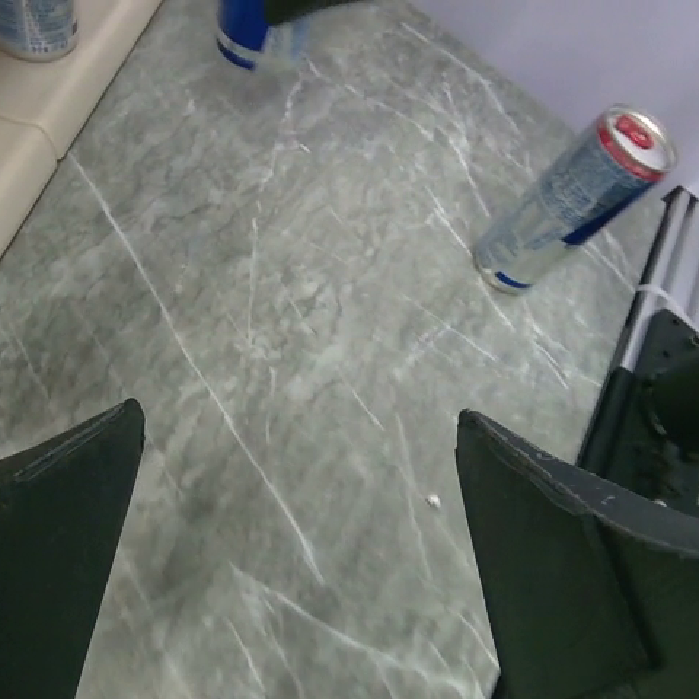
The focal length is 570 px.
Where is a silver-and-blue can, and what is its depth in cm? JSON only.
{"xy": [252, 44], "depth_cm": 31.1}
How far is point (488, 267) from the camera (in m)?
0.41
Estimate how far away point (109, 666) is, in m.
0.24
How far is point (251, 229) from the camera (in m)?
0.37
